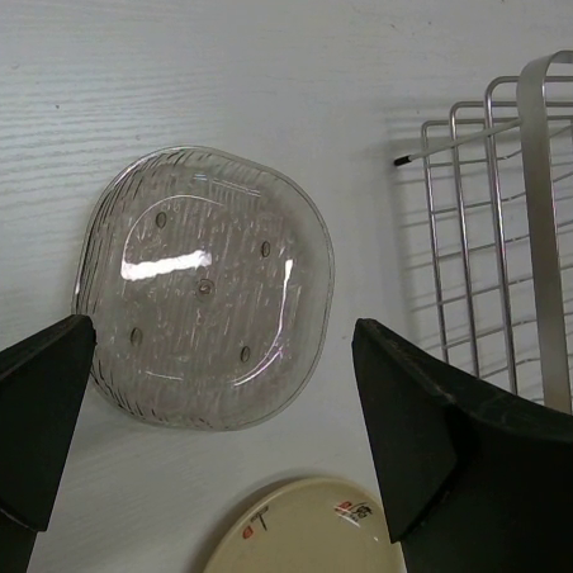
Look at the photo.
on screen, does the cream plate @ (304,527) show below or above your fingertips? below
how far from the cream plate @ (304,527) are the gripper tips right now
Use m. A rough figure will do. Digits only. 0.21
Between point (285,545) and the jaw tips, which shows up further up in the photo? the jaw tips
